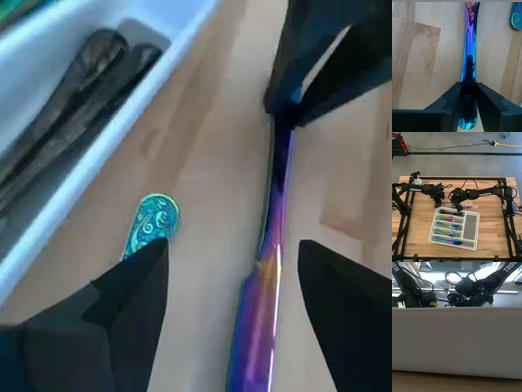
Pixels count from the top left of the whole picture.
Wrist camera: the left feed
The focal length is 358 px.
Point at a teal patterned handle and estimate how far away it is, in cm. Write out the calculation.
Position in the image: (147, 226)
Edge pixels: (132, 222), (172, 236)
Span in pixels = sqrt((172 - 132)**2 + (236 - 222)**2) = 42 px
Physical span ~ 1.8 cm
Depth = focal length * physical span / span in pixels = 358 * 1.8 / 42 = 15.3 cm
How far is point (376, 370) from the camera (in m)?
0.07
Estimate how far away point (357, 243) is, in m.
0.19
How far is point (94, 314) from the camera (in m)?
0.06
